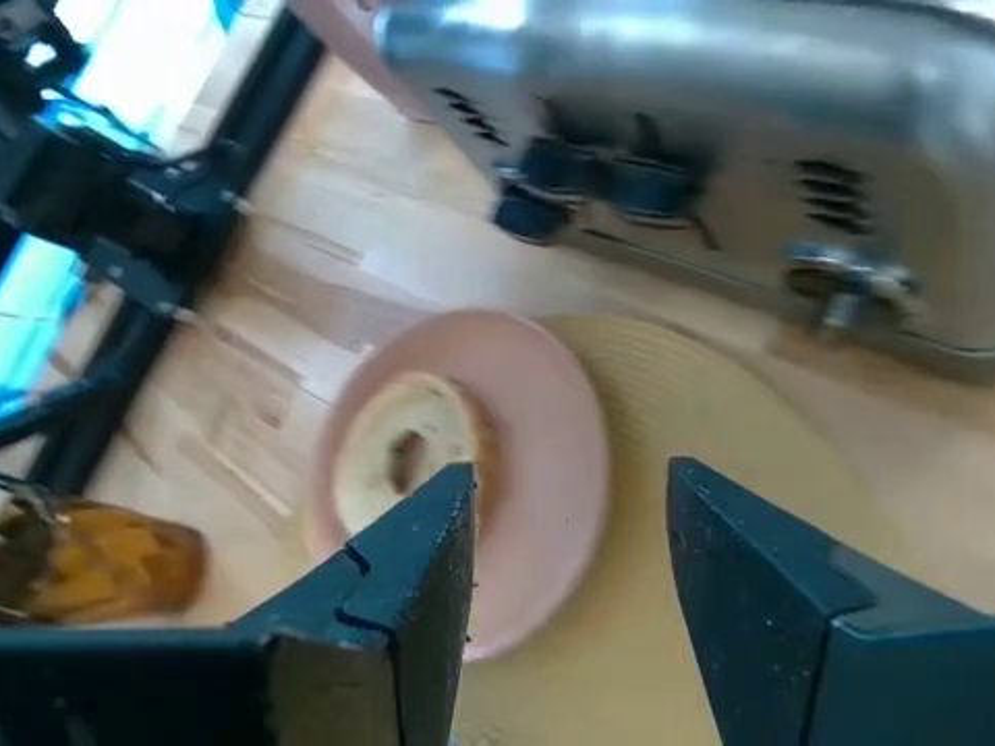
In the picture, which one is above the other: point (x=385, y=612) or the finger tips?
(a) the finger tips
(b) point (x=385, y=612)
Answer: a
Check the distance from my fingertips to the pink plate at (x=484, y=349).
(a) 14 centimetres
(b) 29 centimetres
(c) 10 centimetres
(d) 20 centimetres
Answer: b
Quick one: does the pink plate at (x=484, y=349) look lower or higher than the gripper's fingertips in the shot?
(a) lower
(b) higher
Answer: b
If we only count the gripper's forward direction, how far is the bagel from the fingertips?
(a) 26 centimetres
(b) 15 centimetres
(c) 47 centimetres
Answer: a
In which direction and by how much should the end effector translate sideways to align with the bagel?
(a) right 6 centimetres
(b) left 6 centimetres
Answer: b
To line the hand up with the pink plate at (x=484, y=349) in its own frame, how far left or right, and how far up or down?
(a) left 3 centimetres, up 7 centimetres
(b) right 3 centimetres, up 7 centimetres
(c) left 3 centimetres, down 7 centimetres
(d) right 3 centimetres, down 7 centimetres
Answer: c
